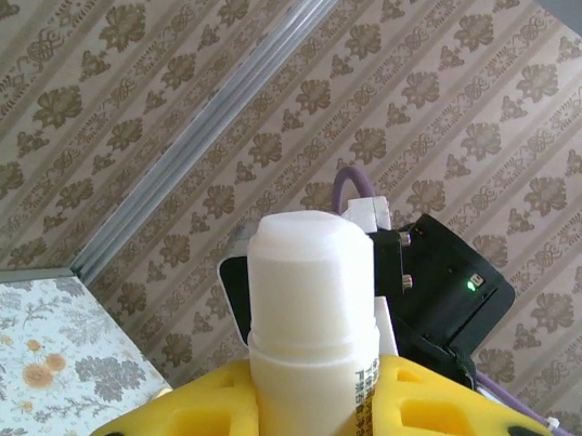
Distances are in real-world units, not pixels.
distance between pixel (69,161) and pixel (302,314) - 69 centimetres
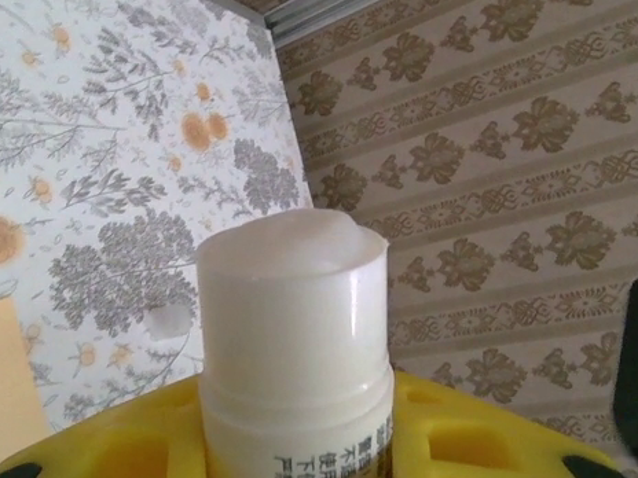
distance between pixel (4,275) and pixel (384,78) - 55 centimetres
